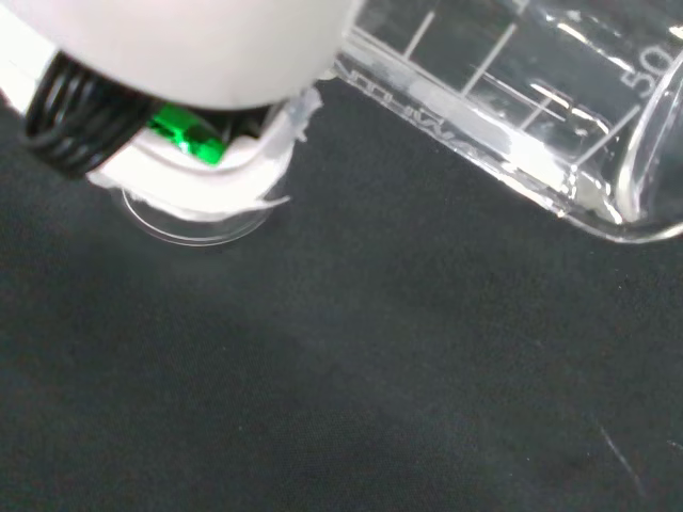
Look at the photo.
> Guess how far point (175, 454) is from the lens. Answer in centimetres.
20.0
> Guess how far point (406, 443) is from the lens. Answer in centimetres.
21.7
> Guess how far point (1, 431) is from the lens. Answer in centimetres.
19.3
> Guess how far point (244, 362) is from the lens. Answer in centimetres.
21.7
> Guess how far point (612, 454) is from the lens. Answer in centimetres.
23.2
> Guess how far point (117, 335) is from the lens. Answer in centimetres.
21.2
